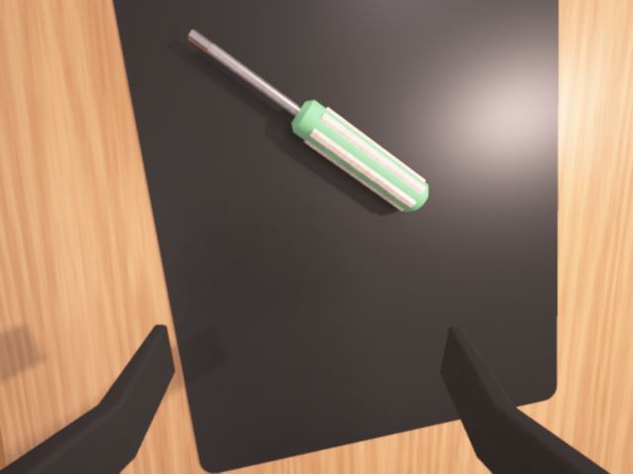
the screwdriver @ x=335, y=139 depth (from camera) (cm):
17.0
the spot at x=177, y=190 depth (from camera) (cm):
17.9
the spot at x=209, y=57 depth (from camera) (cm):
17.2
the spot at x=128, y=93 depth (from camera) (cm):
17.0
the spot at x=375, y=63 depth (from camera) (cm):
18.5
